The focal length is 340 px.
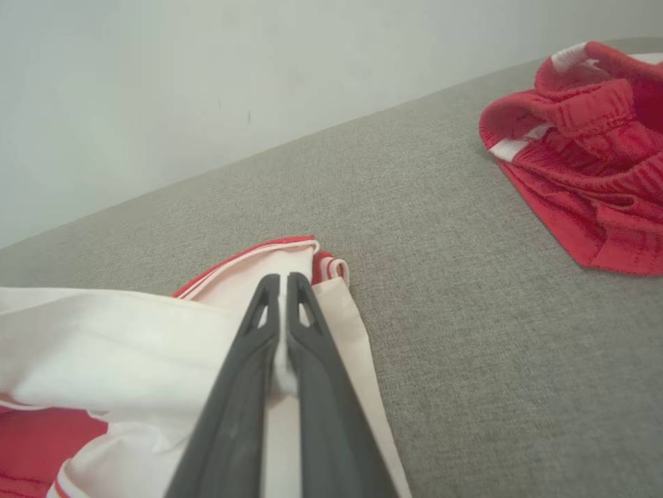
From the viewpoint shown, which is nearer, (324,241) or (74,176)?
(324,241)

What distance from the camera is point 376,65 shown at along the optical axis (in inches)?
18.11

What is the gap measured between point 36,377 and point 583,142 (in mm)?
237

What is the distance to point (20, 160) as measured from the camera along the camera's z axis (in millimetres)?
501

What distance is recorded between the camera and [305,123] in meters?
0.504

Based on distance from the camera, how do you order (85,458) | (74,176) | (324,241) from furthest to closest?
(74,176)
(324,241)
(85,458)

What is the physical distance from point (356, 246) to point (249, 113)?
0.382 m

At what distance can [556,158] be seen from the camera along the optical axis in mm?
178

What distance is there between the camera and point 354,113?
50.0 cm

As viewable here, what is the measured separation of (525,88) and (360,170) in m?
0.164

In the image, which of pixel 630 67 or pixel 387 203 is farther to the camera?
pixel 387 203

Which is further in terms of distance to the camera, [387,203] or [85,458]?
[387,203]

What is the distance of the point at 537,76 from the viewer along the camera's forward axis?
0.192 metres

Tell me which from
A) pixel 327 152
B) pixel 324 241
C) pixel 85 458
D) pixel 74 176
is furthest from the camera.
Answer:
pixel 74 176

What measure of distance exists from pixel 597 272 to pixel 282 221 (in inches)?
6.45

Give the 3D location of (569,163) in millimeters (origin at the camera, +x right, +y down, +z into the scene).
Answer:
(115, -41, 174)

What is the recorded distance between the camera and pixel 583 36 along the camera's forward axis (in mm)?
448

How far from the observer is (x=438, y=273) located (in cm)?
16.4

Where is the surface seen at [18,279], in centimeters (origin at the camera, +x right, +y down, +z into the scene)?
(-30.0, 3.0, 29.1)

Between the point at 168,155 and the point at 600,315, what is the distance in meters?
0.555

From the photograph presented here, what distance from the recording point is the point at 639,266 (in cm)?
14.0

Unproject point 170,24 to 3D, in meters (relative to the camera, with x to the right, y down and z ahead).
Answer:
(-0.204, -0.286, 0.406)

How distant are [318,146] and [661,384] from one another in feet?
0.851
